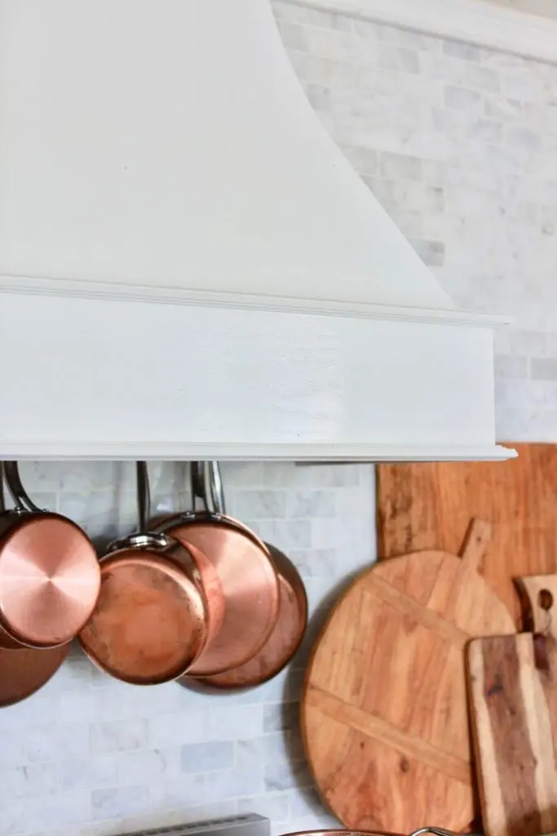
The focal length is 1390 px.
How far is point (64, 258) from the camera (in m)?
1.763
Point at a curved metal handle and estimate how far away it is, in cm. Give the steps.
Position in the image: (143, 496)
Edges: (141, 461), (143, 533)
Apparent size = sqrt((143 - 141)^2 + (533 - 461)^2) = 72 px
True size: about 11.1 cm
Depth = focal length * true size / apparent size = 1390 * 11.1 / 72 = 214.3 cm
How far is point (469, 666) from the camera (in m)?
2.349
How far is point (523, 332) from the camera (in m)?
2.546
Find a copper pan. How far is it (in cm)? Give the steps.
Position in the image: (148, 605)
Edges: (143, 684), (144, 463)
Apparent size = sqrt((144 - 143)^2 + (684 - 463)^2) = 221 px
True size: about 32.9 cm
Depth = focal length * true size / apparent size = 1390 * 32.9 / 221 = 206.9 cm
